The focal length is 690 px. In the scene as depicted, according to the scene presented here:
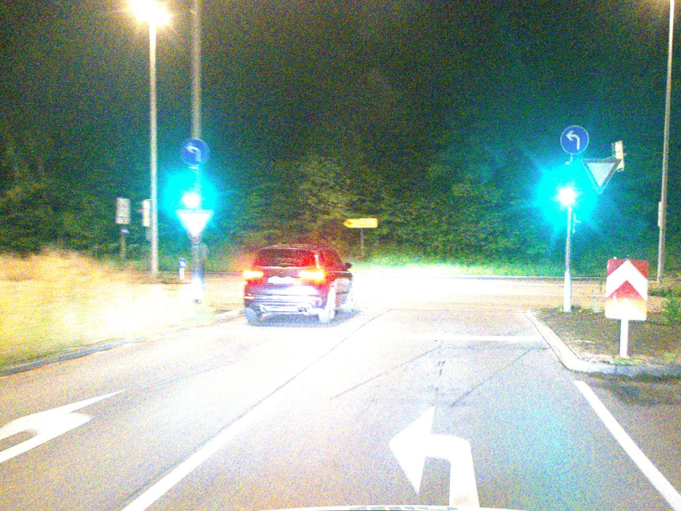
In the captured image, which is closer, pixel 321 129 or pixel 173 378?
pixel 173 378

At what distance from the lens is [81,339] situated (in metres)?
9.75

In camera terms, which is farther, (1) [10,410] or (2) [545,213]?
(2) [545,213]

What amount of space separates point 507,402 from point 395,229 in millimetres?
36069

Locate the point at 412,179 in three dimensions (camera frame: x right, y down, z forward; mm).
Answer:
(4581, -4559, 43382)

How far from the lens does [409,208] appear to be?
137 ft

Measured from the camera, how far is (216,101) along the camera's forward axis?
50.4m

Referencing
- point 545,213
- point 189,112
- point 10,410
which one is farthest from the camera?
point 189,112

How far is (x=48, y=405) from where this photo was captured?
6.65 metres

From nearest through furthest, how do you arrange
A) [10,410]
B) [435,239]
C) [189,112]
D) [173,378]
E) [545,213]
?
[10,410]
[173,378]
[545,213]
[435,239]
[189,112]

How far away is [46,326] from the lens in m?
8.98

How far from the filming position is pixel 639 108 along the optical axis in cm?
3907

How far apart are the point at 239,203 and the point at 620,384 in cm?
3830

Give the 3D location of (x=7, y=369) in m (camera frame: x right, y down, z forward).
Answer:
(-3.74, 1.22, 7.88)

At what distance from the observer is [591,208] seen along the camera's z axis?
40678 mm

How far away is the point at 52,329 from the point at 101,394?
2.16 m

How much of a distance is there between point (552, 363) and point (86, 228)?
4416cm

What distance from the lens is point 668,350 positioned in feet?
31.5

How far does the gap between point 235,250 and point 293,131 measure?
32.3ft

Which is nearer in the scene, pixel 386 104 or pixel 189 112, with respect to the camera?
pixel 386 104

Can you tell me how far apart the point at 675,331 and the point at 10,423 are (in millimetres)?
10384

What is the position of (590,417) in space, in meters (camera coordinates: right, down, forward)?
(2.35, 1.45, 6.37)

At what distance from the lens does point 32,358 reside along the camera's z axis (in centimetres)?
859
